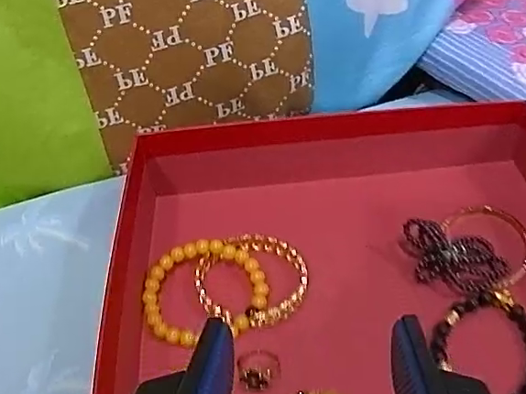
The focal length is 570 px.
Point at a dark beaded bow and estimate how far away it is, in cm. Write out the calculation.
Location: (469, 265)
Endpoints: (402, 244), (507, 274)
Apparent size = sqrt((507 - 402)^2 + (274 - 244)^2) = 109 px
Physical size: about 6.0 cm
Distance = focal length * physical size / apparent size = 570 * 6.0 / 109 = 31.4 cm
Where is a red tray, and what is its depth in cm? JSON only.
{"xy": [336, 186], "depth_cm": 34.5}
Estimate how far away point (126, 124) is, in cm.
32.8
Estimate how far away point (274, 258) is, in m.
0.304
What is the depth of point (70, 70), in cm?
29.9
